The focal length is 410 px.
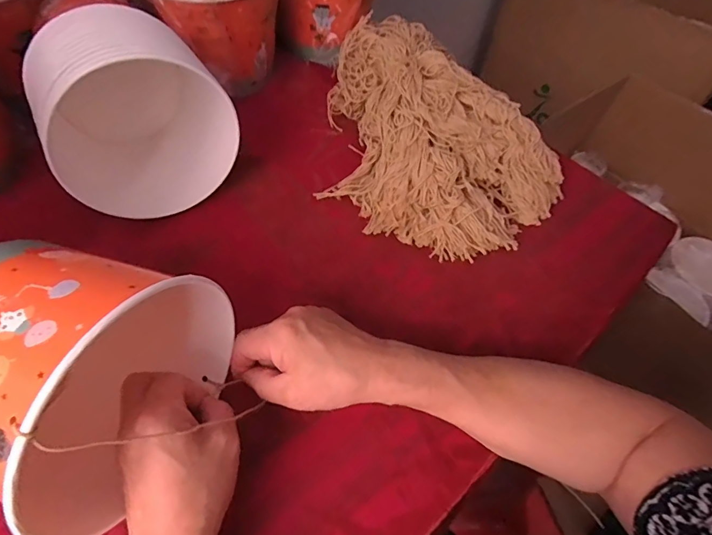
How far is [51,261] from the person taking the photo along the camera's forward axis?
250mm

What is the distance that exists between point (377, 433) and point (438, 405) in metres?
0.065

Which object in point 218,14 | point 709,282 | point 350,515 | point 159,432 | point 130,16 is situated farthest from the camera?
point 709,282

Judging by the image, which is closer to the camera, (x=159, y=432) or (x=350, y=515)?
(x=159, y=432)

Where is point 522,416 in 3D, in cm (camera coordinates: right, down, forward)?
(12.0, 10.7, 30.8)

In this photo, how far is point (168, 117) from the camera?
0.470 metres

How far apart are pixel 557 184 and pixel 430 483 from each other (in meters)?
0.358

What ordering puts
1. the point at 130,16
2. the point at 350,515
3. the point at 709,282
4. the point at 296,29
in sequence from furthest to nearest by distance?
the point at 709,282 → the point at 296,29 → the point at 130,16 → the point at 350,515

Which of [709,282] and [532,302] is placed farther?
[709,282]

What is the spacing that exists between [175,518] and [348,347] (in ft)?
0.478

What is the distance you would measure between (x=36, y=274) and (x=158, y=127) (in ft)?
0.940

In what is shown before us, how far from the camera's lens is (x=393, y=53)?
509 millimetres

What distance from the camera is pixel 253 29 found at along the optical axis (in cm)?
50.6

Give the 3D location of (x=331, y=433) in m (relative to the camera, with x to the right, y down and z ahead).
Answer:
(-0.020, 0.133, 0.337)

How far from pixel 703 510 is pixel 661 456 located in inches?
1.81

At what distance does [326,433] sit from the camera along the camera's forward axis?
1.105 feet

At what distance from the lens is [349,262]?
42.8 cm

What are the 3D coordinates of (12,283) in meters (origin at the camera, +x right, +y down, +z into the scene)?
(-0.198, 0.009, 0.229)

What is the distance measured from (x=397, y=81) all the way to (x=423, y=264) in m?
0.220

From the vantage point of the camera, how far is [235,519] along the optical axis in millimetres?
309

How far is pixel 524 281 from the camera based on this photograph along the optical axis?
432 millimetres

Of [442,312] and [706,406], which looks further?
[706,406]

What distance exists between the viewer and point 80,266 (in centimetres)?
24.7
